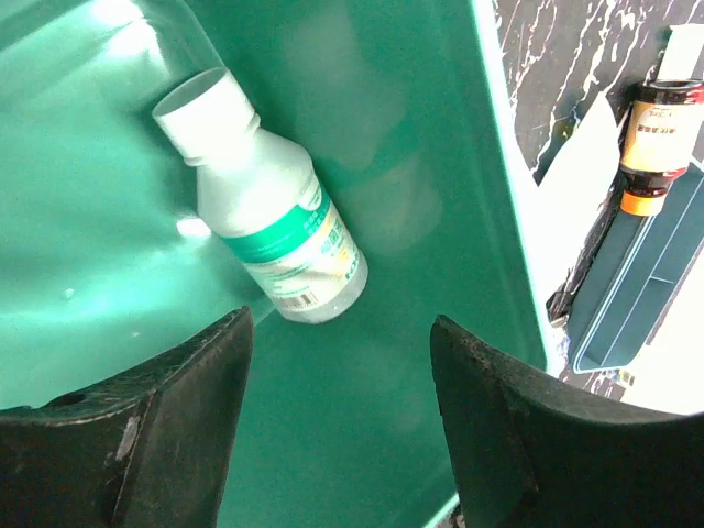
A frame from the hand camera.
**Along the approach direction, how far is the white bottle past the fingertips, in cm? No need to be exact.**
3

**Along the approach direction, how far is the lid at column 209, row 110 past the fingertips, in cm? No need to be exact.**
4

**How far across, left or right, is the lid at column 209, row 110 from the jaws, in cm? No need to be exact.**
4 left

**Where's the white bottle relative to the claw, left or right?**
left

